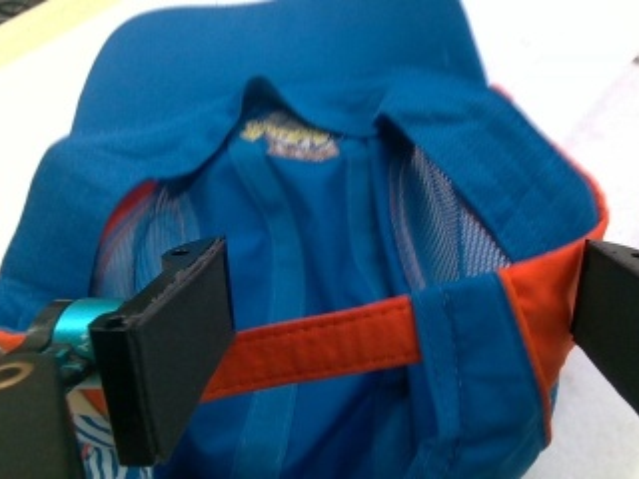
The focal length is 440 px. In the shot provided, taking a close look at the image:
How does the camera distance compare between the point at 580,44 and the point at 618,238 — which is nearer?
the point at 618,238

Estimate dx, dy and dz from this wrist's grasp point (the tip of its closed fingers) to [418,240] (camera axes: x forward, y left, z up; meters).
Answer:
(0.046, -0.017, 0.007)

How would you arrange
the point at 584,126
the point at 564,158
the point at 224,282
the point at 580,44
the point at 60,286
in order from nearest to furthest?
the point at 224,282 < the point at 564,158 < the point at 60,286 < the point at 584,126 < the point at 580,44

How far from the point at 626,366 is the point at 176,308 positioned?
0.270 ft

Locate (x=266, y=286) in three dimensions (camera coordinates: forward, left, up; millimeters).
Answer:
(166, 19, -18)

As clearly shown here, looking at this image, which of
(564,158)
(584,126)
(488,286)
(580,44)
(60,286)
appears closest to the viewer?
(488,286)

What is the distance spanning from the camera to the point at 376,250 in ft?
0.543

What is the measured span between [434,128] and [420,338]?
89 millimetres

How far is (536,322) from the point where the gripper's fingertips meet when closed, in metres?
0.039

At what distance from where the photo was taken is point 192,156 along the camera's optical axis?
18.3cm

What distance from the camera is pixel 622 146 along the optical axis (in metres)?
0.184

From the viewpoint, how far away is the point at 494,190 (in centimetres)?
12.8

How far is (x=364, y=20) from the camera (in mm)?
191

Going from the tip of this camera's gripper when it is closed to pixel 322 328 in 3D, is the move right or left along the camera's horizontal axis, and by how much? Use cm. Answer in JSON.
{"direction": "left", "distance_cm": 1.9}

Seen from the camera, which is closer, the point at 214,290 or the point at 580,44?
the point at 214,290

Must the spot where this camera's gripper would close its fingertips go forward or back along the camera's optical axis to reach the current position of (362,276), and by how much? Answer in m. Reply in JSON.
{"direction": "forward", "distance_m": 0.050}

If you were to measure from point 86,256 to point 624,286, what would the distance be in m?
0.147

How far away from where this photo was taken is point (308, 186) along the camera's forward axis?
17.7cm

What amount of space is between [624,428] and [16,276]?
0.656 ft

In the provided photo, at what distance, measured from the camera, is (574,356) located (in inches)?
5.70

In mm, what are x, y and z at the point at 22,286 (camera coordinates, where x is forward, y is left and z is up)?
(141, 90, -14)

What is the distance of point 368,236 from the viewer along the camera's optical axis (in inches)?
6.60

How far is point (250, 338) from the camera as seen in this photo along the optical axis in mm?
92

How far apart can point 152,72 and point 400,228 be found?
130mm

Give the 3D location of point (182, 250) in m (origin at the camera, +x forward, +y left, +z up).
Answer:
(0.093, 0.028, -0.002)

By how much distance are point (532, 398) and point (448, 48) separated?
143mm

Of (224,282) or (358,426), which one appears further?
(358,426)
